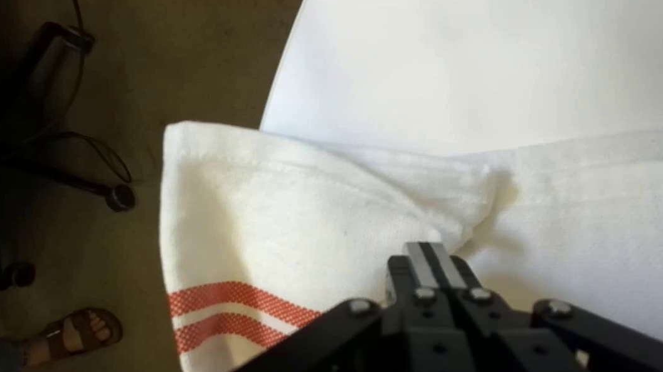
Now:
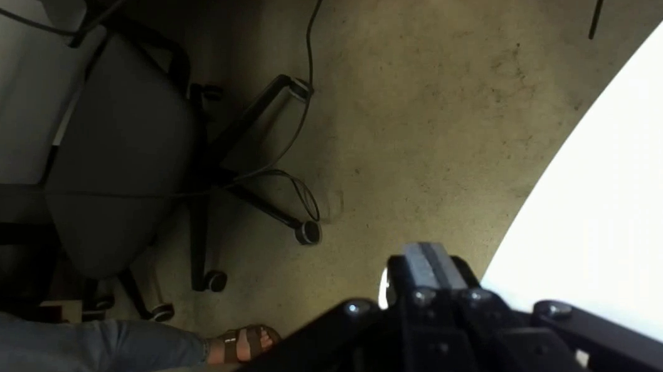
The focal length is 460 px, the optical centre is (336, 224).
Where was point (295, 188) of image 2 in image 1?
[95, 152]
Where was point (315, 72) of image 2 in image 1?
[85, 17]
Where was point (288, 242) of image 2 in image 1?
[99, 211]
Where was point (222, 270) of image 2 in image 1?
[25, 261]
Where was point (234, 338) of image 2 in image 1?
[59, 330]
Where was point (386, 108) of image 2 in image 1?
[180, 51]
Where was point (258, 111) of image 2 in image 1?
[27, 67]
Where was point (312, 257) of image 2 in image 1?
[130, 223]
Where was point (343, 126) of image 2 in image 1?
[136, 76]
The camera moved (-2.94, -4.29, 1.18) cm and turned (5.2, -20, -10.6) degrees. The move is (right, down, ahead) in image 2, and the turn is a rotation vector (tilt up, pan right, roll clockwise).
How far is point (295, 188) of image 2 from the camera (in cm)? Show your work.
Same point in image 1: (95, 152)
Lens distortion: small
Corrected for the turn = (95, 152) rotated by (-5.2, 20, 10.6) degrees = (286, 175)
Disparity in y = 175 − 188 = -13 px
Pixels from centre = 175 − 224 = -49 px
Depth = (focal length × move down − pixels from centre × move ahead) / disparity = (460 × (-4.29) − (-49) × 1.18) / (-13) = (-1973.4 − (-57.82)) / (-13) = -1915.58 / (-13) = 147.4 cm
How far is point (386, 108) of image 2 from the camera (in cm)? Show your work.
Same point in image 1: (180, 51)
Lens distortion: small
Corrected for the turn = (180, 51) rotated by (-5.2, 20, 10.6) degrees = (375, 94)
Disparity in y = 94 − 108 = -14 px
Pixels from centre = 94 − 224 = -130 px
Depth = (focal length × move down − pixels from centre × move ahead) / disparity = (460 × (-4.29) − (-130) × 1.18) / (-14) = (-1973.4 − (-153.4)) / (-14) = -1820 / (-14) = 130.0 cm
